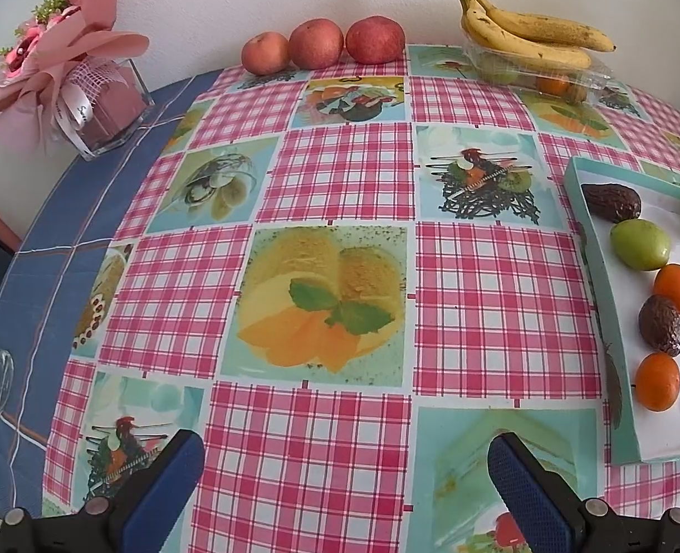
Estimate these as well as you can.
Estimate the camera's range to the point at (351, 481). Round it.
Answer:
approx. 6 inches
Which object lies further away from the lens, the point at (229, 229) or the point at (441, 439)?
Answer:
the point at (229, 229)
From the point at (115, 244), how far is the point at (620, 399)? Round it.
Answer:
approx. 17 inches
